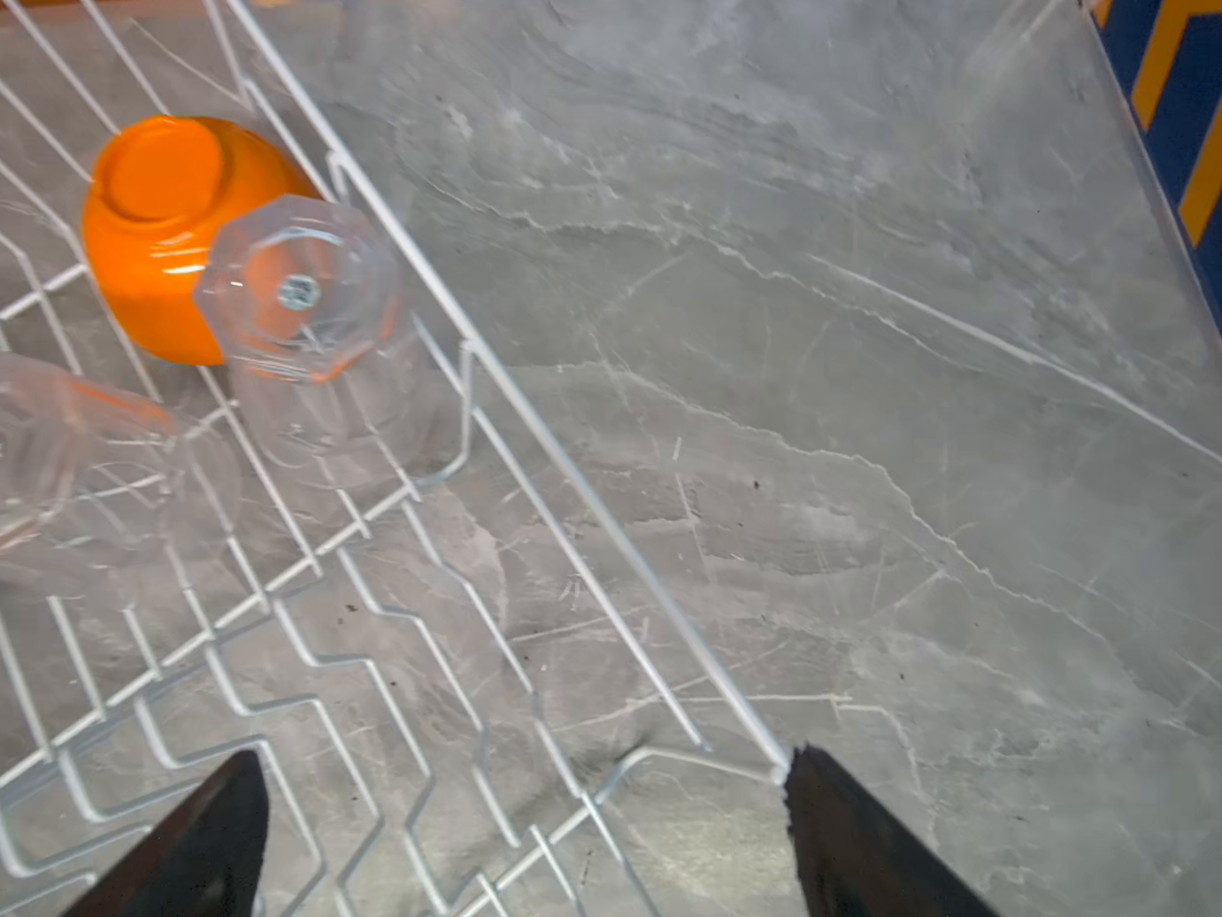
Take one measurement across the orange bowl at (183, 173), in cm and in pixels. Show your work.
Actual size: about 10.0 cm
Edge pixels: (122, 327), (236, 125)
Size in the image = sqrt((236 - 122)^2 + (327 - 125)^2) = 232 px
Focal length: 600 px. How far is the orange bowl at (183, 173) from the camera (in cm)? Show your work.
Distance from the camera = focal length * actual size / size in the image = 600 * 10.0 / 232 = 25.9 cm
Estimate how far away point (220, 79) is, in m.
0.37
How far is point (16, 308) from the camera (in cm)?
32.7
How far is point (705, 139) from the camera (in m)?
0.35
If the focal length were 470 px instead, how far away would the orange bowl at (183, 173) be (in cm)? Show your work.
Distance from the camera = focal length * actual size / size in the image = 470 * 10.0 / 232 = 20.3 cm
